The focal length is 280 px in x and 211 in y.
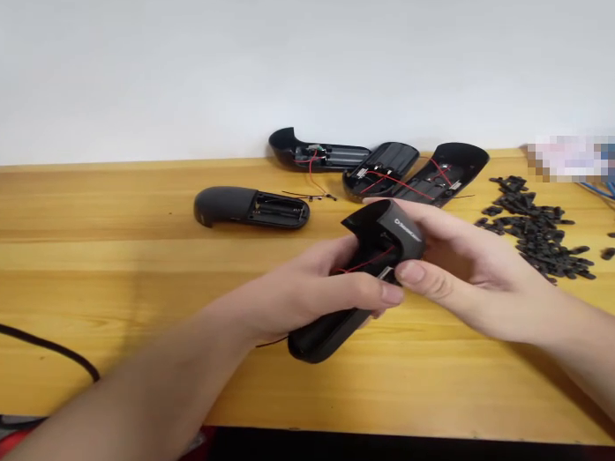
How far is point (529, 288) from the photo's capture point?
0.511 feet

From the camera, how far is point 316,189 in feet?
1.206

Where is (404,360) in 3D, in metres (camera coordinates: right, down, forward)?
(0.081, 0.145, 0.233)

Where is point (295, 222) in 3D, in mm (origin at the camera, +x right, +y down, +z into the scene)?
(-14, -11, 320)

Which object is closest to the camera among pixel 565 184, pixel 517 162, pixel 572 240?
pixel 572 240

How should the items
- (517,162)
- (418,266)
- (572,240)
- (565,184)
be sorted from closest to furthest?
(418,266)
(572,240)
(565,184)
(517,162)

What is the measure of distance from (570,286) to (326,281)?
265mm

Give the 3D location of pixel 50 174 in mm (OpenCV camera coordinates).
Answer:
(-376, -109, 424)

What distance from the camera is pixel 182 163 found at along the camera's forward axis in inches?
16.45

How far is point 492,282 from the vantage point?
0.531ft

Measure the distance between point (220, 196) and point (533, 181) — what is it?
1.232 ft

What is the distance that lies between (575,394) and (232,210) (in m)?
0.360

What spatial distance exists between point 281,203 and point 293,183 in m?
0.055

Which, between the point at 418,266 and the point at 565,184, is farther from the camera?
the point at 565,184

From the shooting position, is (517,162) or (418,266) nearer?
(418,266)

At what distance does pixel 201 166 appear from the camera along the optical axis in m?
0.410

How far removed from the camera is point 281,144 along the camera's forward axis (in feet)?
1.182

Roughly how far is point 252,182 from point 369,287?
29.3 cm

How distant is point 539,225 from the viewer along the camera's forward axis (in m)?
0.299

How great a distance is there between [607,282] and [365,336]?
23.8cm

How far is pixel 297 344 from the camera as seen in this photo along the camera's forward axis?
0.539ft

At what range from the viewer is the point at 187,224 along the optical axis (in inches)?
13.90
